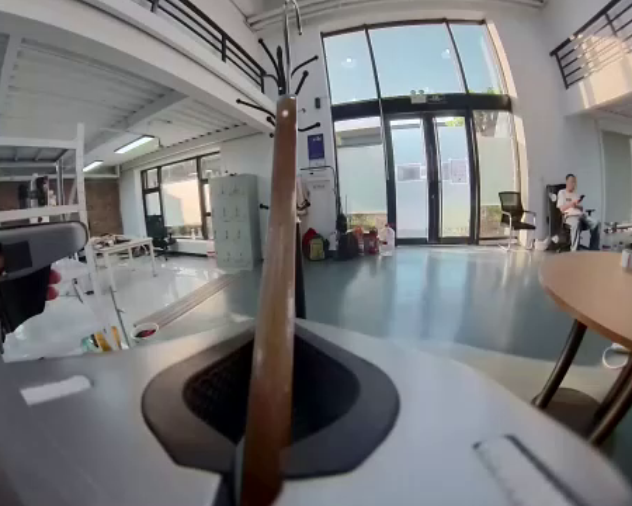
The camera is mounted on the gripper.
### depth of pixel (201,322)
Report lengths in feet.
It's 6.2 feet away.

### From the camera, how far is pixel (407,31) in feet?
Its depth is about 8.2 feet.

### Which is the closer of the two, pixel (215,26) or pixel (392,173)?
Pixel (215,26) is in front.

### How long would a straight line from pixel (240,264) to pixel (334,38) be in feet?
About 15.2 feet, straight-line.

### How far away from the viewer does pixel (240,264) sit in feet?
That's 12.0 feet.

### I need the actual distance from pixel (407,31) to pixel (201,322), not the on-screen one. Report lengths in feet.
Just about 17.8 feet.

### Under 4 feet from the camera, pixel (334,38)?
no

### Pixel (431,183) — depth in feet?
Close to 11.0 feet.

